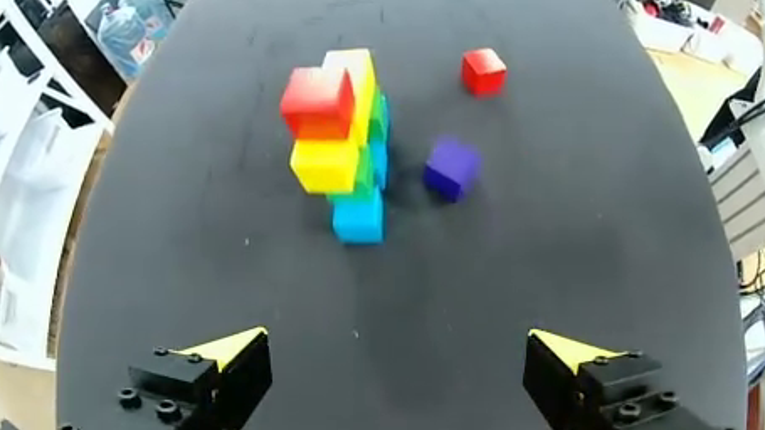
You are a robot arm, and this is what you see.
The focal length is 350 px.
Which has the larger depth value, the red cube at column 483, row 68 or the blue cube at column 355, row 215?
The red cube is further.

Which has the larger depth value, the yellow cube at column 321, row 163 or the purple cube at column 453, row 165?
The purple cube is further.

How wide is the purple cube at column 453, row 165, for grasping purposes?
Somewhere near 4 cm.

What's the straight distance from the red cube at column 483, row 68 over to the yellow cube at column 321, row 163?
19 cm

